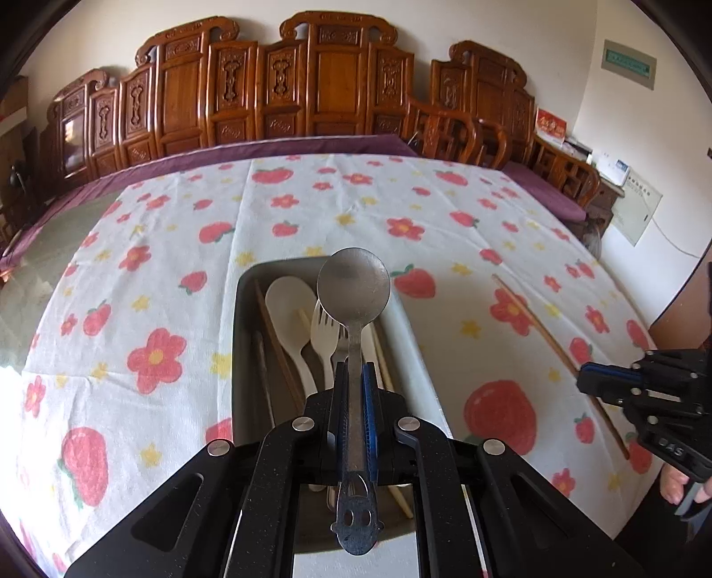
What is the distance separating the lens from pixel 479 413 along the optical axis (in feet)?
0.661

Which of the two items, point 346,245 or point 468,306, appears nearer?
point 468,306

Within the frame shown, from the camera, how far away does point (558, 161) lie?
99.9 cm

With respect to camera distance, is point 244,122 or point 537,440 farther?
point 244,122

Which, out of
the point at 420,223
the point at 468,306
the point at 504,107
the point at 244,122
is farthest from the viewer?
the point at 504,107

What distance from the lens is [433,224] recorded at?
38.6 centimetres

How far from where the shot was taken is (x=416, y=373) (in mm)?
179

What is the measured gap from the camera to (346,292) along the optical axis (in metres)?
0.149

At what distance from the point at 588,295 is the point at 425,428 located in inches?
17.53

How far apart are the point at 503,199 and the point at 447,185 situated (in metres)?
0.139

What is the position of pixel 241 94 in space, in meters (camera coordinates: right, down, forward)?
(-0.484, -0.885, 0.833)

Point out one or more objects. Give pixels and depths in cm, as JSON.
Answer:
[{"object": "metal spoon", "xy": [353, 285], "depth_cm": 14.9}]

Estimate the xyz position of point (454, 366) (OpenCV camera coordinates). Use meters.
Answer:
(0.089, 0.058, 0.231)

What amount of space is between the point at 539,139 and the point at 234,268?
1685mm

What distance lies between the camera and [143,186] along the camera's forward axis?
43.7cm

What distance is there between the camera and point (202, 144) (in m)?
0.919

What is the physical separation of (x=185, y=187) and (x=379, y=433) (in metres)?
0.545

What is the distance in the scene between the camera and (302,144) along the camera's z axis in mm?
917
